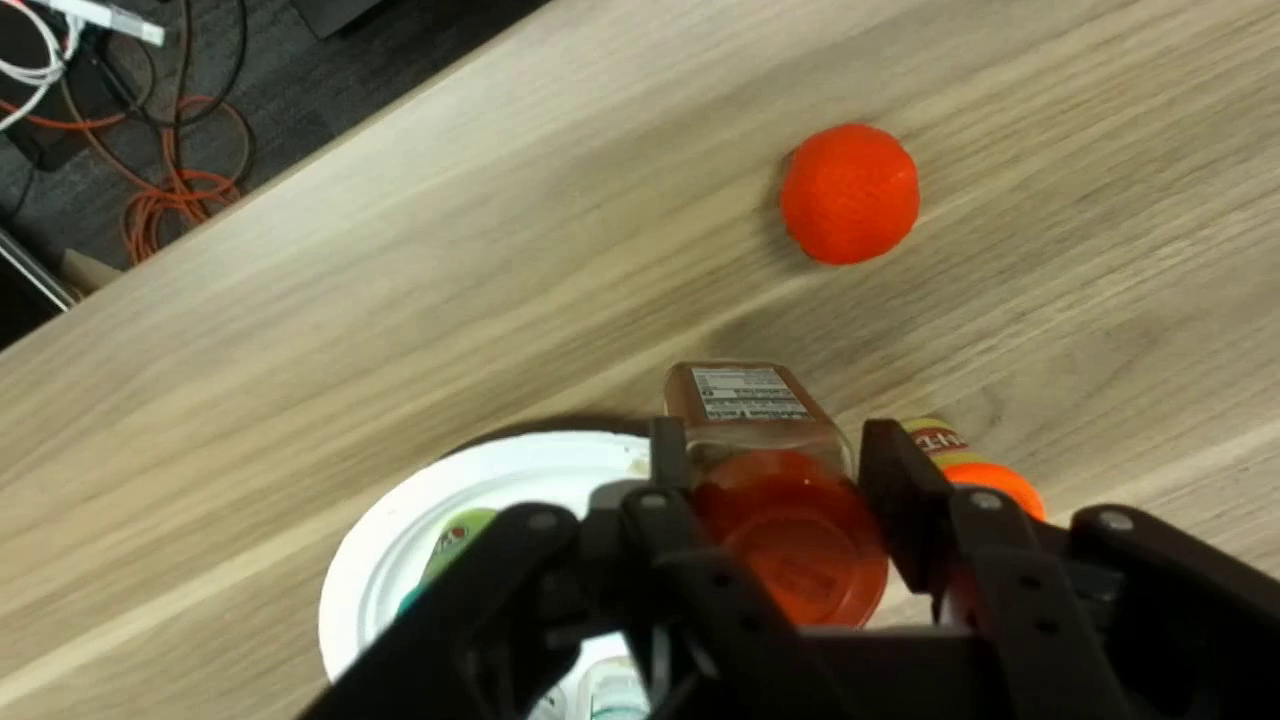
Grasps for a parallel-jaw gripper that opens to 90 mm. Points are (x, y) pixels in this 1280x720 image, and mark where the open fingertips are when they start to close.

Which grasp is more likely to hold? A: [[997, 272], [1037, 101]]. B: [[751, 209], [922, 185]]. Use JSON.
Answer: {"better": "B", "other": "misses"}

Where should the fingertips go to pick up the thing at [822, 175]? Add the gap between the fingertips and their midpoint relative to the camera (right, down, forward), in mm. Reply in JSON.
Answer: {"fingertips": [[781, 268], [898, 100]], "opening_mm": 67, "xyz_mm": [68, -62, 255]}

